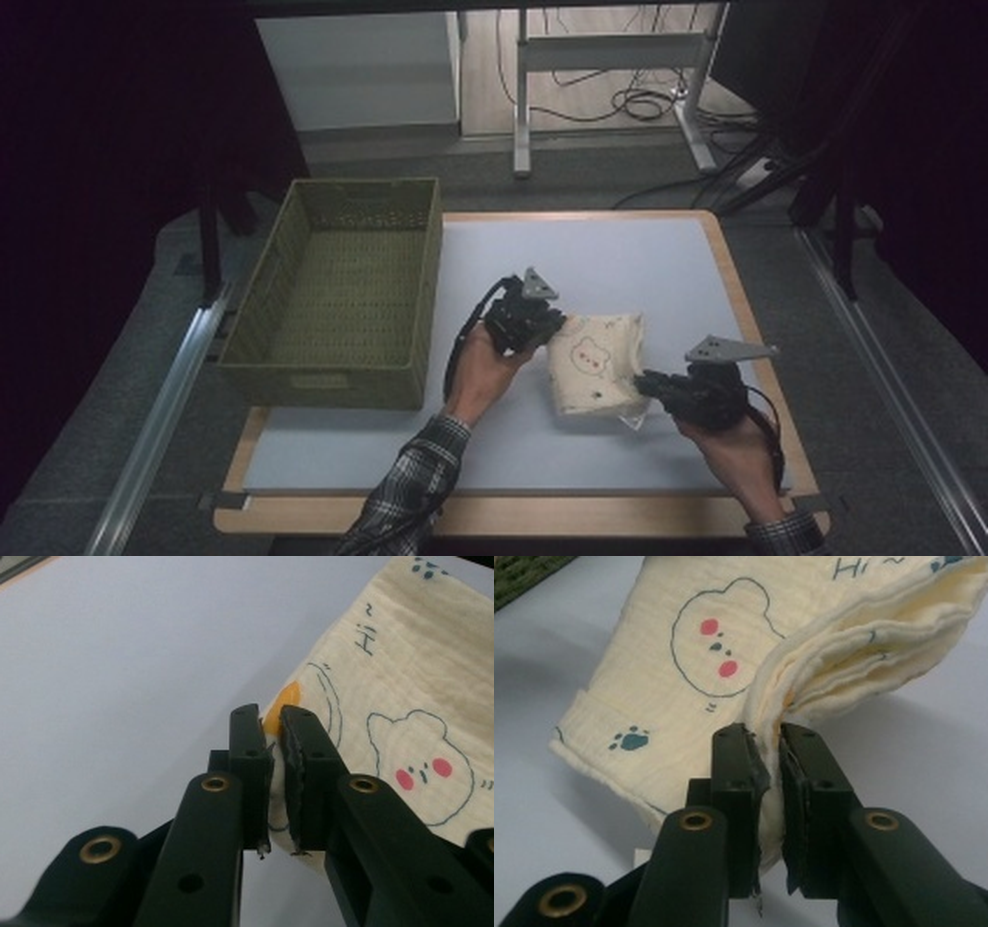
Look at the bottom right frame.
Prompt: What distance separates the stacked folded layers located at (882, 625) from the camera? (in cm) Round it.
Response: 11 centimetres

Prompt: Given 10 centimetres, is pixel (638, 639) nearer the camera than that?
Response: Nope

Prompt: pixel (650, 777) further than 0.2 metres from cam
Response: Nope

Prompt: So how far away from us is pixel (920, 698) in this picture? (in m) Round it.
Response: 0.20 metres

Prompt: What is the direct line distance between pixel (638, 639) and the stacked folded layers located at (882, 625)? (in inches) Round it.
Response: 4 inches

